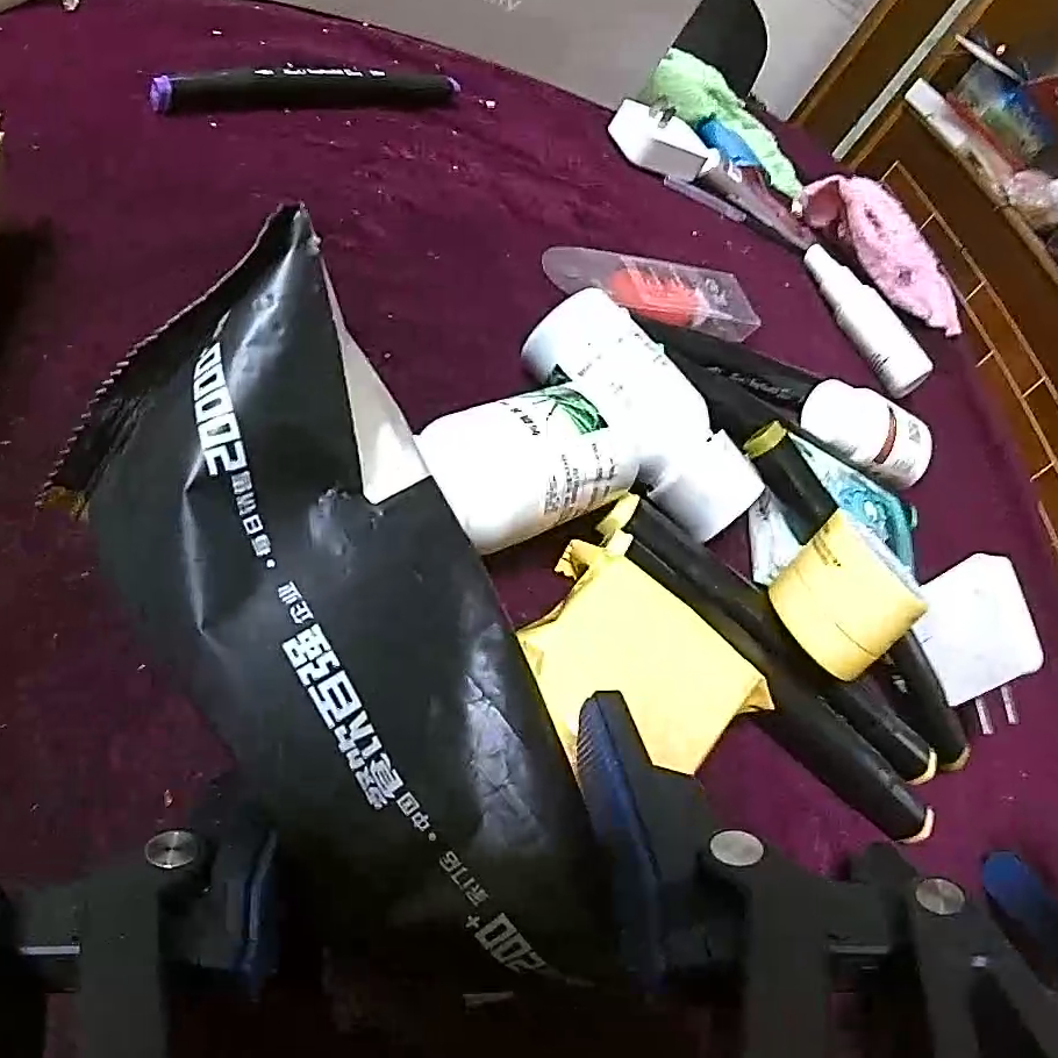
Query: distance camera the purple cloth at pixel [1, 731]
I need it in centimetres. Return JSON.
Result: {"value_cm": 11}
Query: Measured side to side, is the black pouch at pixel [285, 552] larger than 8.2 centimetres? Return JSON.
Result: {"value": false}
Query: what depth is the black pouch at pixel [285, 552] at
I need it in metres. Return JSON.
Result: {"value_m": 0.08}
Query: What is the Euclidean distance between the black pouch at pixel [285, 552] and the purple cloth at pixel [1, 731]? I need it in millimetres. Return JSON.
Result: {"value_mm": 80}
